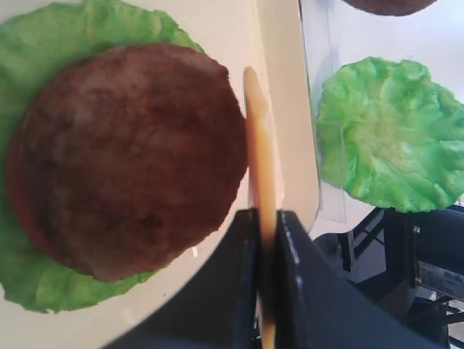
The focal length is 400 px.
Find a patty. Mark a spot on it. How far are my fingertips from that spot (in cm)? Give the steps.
Where the fingertips would meet: at (266, 226), depth ≈ 12.1 cm
Patty: at (128, 160), depth ≈ 14.4 cm
Forward = object depth − fingertip depth = 14.4 − 12.1 = 2.3 cm
Right of the fingertips ≈ -4.9 cm
Down from the fingertips ≈ -1.9 cm
Straight-line distance = √(forward² + right² + down²) = √(2.3² + (-4.9)² + (-1.9)²) = 5.7 cm
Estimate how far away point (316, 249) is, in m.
0.092
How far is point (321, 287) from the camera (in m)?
0.076
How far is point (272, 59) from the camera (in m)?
0.246
